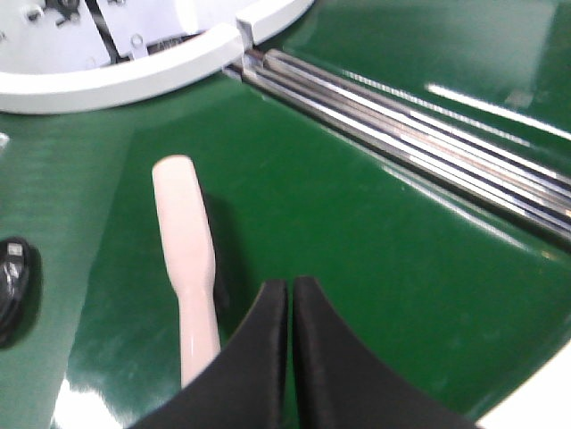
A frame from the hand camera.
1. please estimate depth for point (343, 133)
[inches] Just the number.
19.6
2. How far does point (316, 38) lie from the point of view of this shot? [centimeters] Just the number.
64.4
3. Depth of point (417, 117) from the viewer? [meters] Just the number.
0.494
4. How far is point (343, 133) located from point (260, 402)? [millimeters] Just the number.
452
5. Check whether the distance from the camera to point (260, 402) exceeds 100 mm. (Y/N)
N
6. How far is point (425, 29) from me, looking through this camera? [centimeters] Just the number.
62.8
